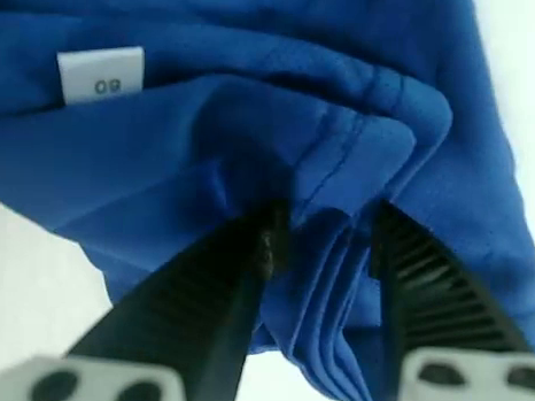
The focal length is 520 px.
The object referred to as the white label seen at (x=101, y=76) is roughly two centimetres long.
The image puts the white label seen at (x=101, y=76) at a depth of thirteen centimetres.
